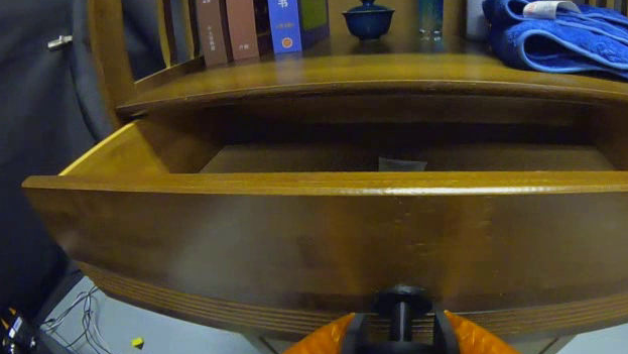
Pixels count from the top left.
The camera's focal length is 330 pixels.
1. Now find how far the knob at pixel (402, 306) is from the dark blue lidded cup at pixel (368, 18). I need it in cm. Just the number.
42.5
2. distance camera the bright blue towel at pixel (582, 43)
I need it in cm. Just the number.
18.0
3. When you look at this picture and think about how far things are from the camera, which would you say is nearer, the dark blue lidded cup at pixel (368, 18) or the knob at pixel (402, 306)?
knob
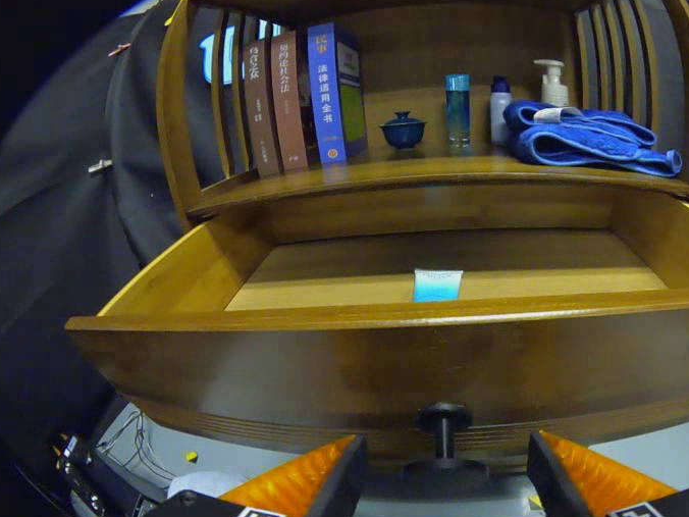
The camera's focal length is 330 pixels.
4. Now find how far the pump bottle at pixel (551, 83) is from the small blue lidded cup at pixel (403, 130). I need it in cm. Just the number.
25.9
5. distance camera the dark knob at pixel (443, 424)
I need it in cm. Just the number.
11.7
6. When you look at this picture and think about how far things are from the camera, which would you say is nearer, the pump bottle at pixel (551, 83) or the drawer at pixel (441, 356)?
drawer
